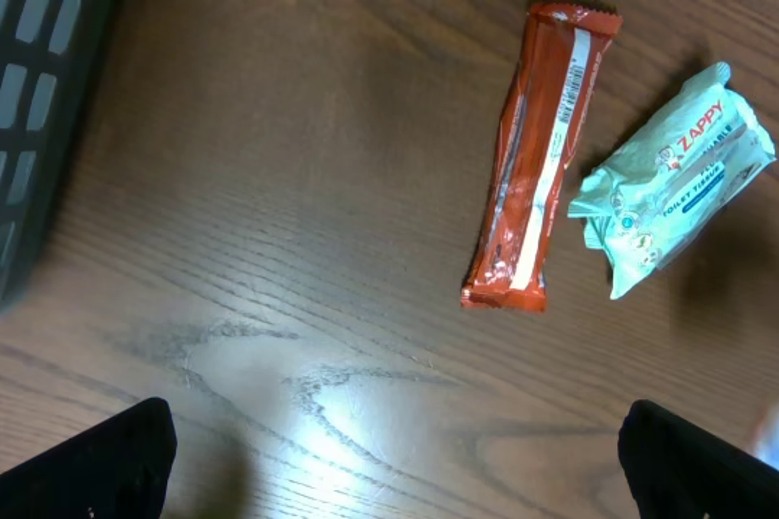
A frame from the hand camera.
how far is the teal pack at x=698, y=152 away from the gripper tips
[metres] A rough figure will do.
approx. 0.25 meters

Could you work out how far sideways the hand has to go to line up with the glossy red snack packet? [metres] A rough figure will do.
right 0.10 meters

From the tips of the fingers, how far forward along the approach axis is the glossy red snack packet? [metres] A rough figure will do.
approx. 0.21 meters

